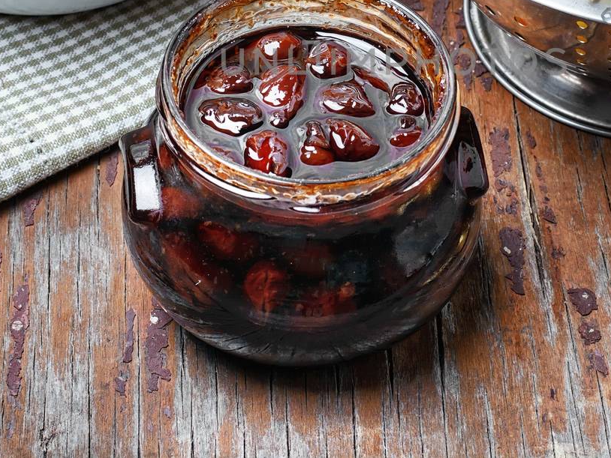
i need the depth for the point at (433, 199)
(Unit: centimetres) around 44.8 centimeters
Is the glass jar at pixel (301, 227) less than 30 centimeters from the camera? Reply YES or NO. NO
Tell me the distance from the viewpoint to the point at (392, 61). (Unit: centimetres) around 46.8 centimeters
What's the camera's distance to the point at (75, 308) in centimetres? around 48.9 centimeters
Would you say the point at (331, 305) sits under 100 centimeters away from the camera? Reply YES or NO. YES
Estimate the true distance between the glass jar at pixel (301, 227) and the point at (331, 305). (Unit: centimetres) around 2.4 centimeters
